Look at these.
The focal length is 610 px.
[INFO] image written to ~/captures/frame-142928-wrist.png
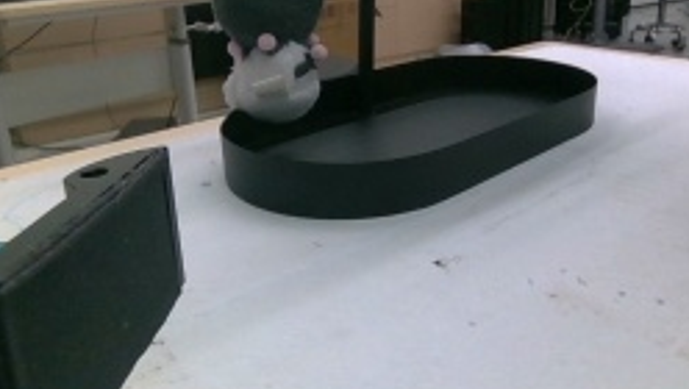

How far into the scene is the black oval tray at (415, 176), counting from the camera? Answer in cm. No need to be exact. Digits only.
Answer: 30
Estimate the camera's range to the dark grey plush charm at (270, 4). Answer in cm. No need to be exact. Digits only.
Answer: 33
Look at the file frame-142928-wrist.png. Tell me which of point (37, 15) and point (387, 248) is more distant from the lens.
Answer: point (37, 15)
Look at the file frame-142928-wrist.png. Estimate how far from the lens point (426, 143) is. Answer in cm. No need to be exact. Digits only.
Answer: 40
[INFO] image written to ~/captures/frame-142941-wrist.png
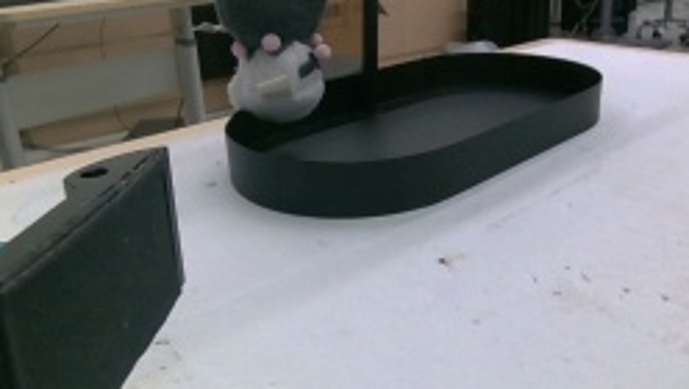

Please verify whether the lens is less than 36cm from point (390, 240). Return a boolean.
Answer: True
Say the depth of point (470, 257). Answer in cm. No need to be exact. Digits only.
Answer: 26
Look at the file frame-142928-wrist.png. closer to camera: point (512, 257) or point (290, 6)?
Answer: point (512, 257)
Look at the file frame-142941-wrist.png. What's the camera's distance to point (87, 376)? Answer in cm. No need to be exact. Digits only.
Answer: 7
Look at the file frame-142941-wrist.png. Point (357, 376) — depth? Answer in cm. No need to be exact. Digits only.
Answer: 20
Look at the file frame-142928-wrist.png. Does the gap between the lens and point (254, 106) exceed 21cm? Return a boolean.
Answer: True
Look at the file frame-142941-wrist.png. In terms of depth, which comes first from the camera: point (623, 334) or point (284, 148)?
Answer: point (623, 334)
